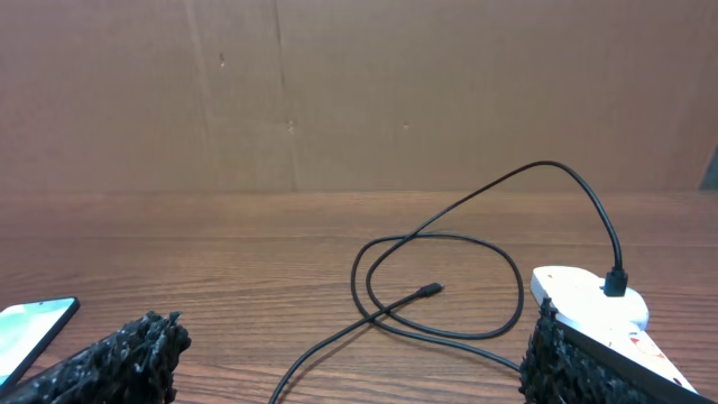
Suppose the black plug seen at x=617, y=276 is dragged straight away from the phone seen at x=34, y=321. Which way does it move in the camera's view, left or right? Right
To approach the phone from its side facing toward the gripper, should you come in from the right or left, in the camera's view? Right
